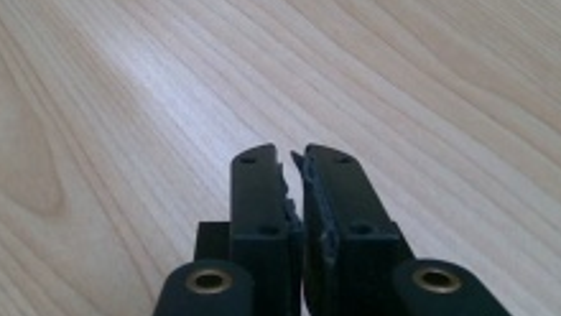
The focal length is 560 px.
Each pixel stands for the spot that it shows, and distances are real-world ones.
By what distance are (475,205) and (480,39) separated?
0.07 metres

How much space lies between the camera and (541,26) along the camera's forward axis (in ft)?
0.66

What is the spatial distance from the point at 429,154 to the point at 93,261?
9.8cm

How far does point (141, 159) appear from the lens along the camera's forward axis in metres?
0.15

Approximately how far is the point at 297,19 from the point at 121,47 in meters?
0.06

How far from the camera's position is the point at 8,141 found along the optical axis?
0.14 m

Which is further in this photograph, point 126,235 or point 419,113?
point 419,113

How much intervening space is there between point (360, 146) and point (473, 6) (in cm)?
7.9

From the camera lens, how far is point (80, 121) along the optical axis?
151 mm

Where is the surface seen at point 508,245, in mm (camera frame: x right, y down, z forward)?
(61, 23, 152)

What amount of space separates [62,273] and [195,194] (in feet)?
0.12

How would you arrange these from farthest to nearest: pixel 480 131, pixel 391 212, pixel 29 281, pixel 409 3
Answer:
1. pixel 409 3
2. pixel 480 131
3. pixel 391 212
4. pixel 29 281

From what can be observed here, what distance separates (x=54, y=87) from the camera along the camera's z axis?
0.510 feet

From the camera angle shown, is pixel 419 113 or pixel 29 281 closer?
pixel 29 281

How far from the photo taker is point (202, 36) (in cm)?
17.4

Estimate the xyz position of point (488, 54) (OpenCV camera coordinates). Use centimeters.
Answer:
(6.9, -3.5, 19.0)

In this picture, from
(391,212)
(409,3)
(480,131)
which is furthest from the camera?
(409,3)

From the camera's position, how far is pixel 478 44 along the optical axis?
0.19 meters

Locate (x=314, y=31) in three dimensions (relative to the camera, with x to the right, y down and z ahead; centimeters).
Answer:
(1.1, -4.1, 18.3)

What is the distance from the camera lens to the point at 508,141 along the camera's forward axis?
0.562ft

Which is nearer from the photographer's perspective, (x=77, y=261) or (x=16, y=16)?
(x=77, y=261)

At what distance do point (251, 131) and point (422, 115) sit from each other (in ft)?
0.17

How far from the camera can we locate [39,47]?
0.532ft
